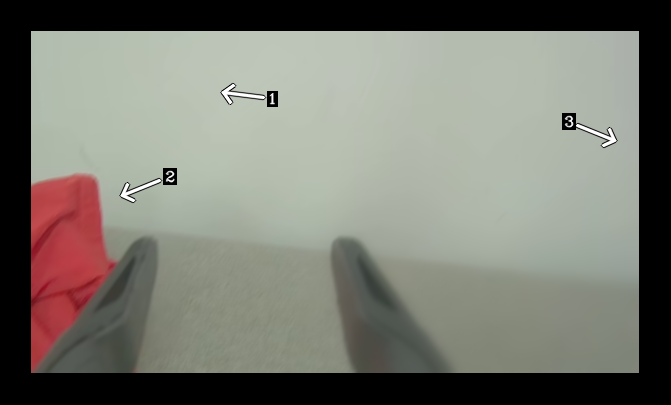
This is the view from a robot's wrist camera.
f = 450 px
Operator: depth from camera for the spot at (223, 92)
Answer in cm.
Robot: The estimated depth of the spot at (223, 92) from the camera is 52.4 cm.
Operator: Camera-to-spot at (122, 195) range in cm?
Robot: From the lens, the spot at (122, 195) is about 56.1 cm away.
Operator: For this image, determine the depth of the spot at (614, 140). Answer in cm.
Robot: The camera is separated from the spot at (614, 140) by 61.8 cm.
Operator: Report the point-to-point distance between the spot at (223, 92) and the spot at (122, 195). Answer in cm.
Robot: In the real scene, the spot at (223, 92) and the spot at (122, 195) are separated by 20.1 cm, point to point.
